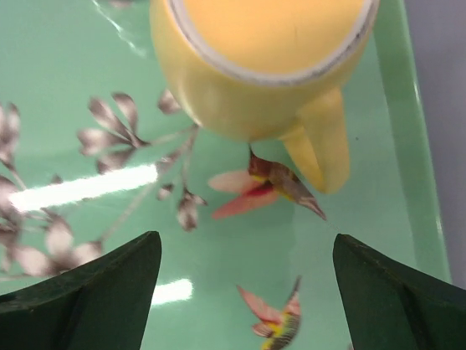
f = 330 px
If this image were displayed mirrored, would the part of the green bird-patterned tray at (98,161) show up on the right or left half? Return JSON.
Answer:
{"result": "right"}
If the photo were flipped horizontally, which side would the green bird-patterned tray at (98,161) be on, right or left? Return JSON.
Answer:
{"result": "right"}
